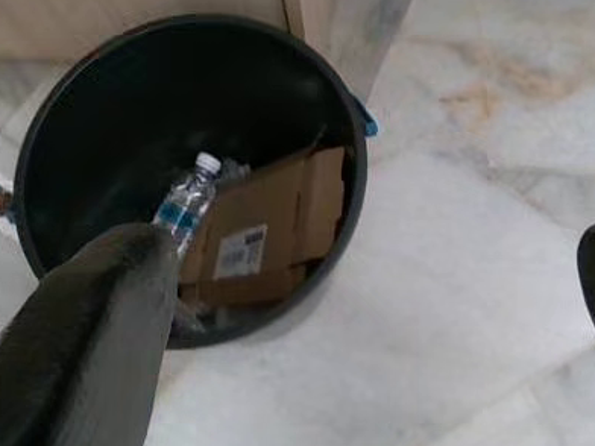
(1) Estimate how far from the lens the point at (x=158, y=273) is. A rough figure will do.
Solution: 0.09 m.
(2) Guess how far the bin at (x=35, y=143) is from the lens. A rough figure will do.
Solution: 0.51 m.
(3) Report the depth value at the point at (x=255, y=5). A rough figure will do.
Solution: 0.59 m.
(4) Depth of the plastic bottle at (x=179, y=202) from the viewer? A rough figure will do.
Solution: 0.71 m.
(5) Distance, the plastic bottle at (x=179, y=202) to the bin at (x=35, y=143)? A rough figure will do.
Solution: 0.22 m.
(6) What distance separates the point at (x=88, y=111) from the camera? A rough figure will do.
Solution: 0.56 m.
